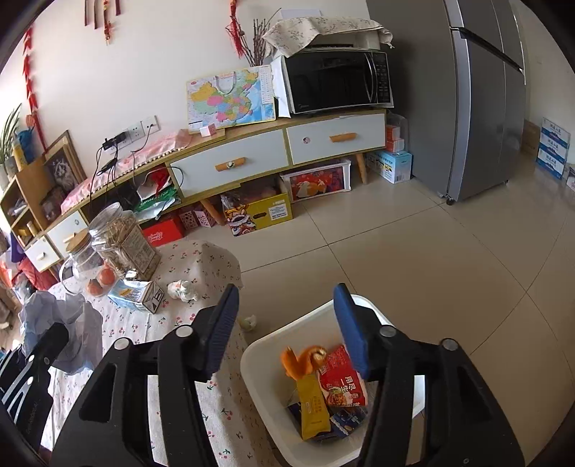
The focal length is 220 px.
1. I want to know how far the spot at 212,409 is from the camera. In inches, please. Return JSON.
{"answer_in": 7.5}
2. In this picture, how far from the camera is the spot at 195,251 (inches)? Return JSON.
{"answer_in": 16.5}
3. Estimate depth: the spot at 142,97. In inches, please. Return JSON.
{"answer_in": 30.1}
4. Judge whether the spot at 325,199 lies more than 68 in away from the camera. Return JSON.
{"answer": false}
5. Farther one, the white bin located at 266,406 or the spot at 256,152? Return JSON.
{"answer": "spot at 256,152"}
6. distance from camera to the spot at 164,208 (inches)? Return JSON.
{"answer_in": 31.6}
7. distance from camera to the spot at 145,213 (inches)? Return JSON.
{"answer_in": 32.5}
